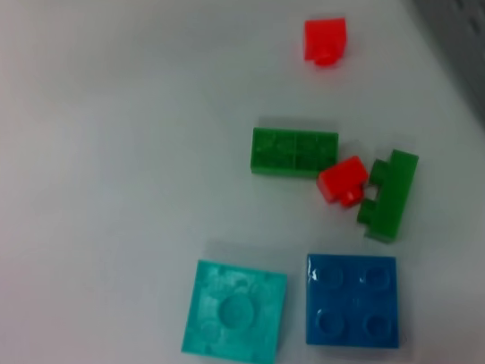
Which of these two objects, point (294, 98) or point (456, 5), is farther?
point (294, 98)

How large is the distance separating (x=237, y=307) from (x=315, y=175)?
0.056 metres

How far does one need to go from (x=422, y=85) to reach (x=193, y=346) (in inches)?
5.19

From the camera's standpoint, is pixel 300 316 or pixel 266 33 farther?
pixel 266 33

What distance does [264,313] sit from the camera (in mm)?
186

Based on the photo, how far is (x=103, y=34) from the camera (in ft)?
0.750

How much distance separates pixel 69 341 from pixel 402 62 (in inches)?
6.52

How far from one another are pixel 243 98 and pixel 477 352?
0.127 meters

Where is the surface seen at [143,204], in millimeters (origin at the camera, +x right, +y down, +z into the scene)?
(-38, 9, 209)

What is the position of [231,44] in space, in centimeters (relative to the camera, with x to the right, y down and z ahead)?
(-0.5, -5.7, 22.4)

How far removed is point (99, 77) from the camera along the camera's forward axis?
0.224 m

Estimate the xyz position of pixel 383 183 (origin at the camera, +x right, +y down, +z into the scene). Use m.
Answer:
(0.051, 0.001, 0.193)

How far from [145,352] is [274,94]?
108mm

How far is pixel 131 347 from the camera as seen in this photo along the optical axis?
196 mm

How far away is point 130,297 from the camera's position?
0.658 ft

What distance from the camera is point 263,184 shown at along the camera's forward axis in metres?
0.208

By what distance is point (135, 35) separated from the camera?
0.747 feet

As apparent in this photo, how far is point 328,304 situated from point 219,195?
2.27 inches

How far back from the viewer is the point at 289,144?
202mm

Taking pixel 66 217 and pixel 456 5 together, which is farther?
pixel 66 217

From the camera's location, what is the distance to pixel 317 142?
0.662 ft
